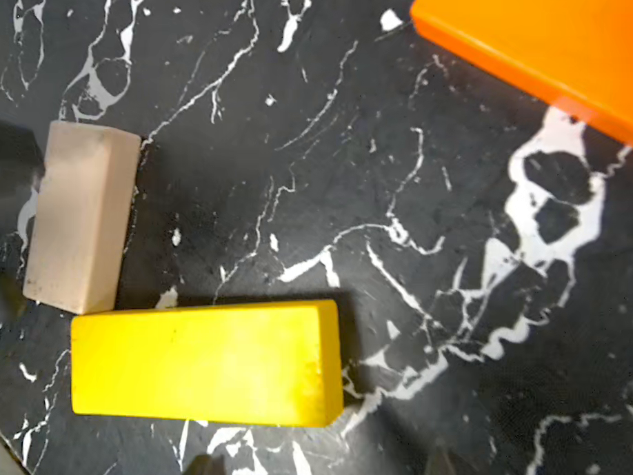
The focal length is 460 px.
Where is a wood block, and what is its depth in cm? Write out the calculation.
Position in the image: (92, 158)
Endpoints: (37, 211), (126, 225)
Size in pixels = sqrt((126 - 37)**2 + (225 - 211)**2) = 90 px
Real size ~ 3.1 cm
Distance from the camera = focal length * real size / size in pixels = 460 * 3.1 / 90 = 15.8 cm
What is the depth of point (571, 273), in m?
0.115
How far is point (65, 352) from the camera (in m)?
0.173
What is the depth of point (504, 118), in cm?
12.4
